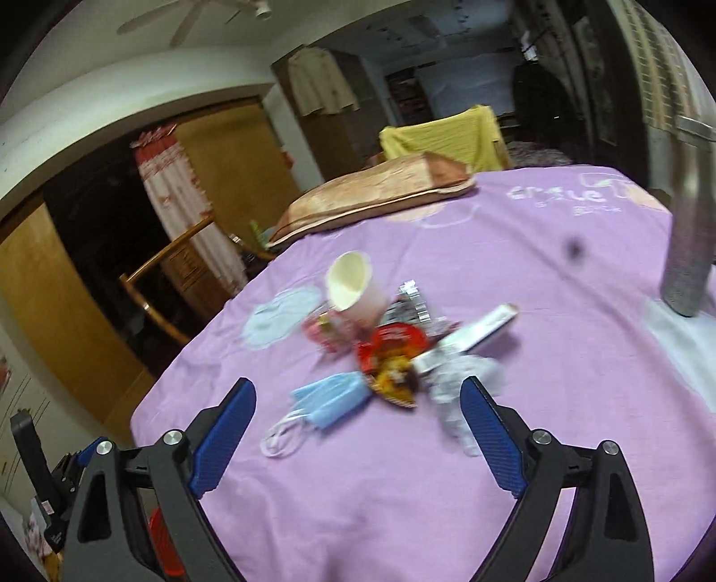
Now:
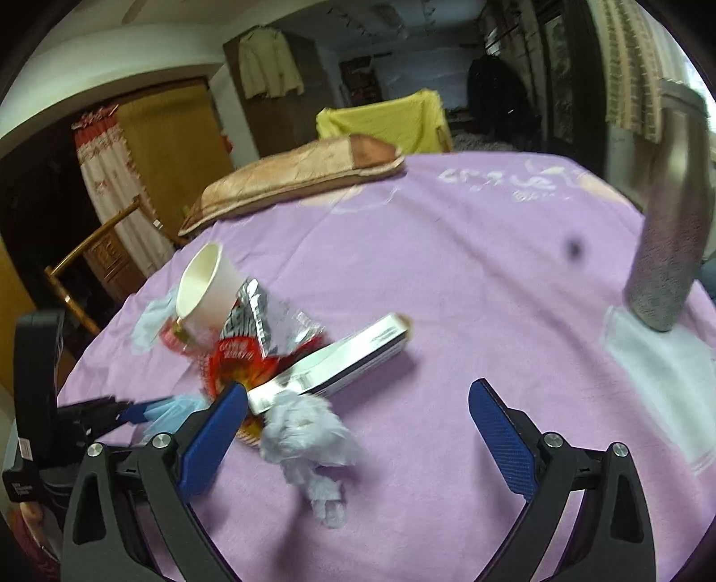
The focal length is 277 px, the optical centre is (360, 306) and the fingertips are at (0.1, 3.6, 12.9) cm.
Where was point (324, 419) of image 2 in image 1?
[483, 364]
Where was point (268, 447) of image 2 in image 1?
[444, 387]
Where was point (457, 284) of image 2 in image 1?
[539, 285]
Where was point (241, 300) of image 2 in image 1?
[404, 296]
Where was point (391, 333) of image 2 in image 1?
[505, 317]
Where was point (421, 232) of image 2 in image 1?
[504, 244]
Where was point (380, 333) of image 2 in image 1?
[496, 318]
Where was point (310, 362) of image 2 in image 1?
[452, 338]
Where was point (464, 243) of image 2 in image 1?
[539, 252]
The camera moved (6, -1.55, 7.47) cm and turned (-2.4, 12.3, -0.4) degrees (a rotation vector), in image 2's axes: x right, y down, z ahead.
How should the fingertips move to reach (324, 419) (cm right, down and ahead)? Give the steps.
Same point in image 1: (483, 364)
Lens distortion: too large to triangulate
Depth by eye ≈ 11.4 cm
Right of the camera ≈ -1.5 cm
Down from the camera ≈ 5.0 cm
From the fingertips = (right, down, depth) − fingertips = (-1.5, 5.0, 11.4) − (0.1, 3.6, 12.9) = (-1.6, 1.4, -1.5) cm
Would the fingertips close on that exact spot? yes
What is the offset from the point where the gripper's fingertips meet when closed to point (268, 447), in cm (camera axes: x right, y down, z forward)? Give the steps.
Same point in image 1: (444, 387)
Lens distortion: too large to triangulate
Depth by eye ≈ 11.0 cm
Right of the camera ≈ -4.2 cm
Down from the camera ≈ 6.5 cm
From the fingertips = (right, down, depth) − fingertips = (-4.2, 6.5, 11.0) − (0.1, 3.6, 12.9) = (-4.3, 2.9, -1.9) cm
Would the fingertips close on that exact spot? no
